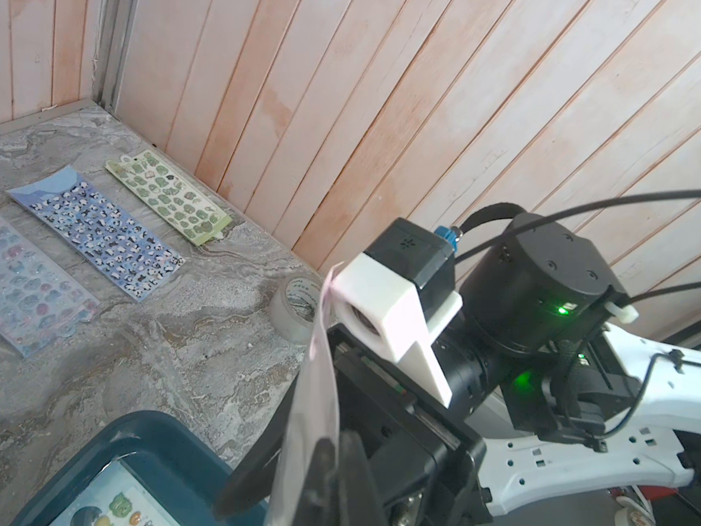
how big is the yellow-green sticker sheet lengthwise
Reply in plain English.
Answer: Somewhere around 7.7 inches.
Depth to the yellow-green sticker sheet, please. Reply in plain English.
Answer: 25.9 inches or so.
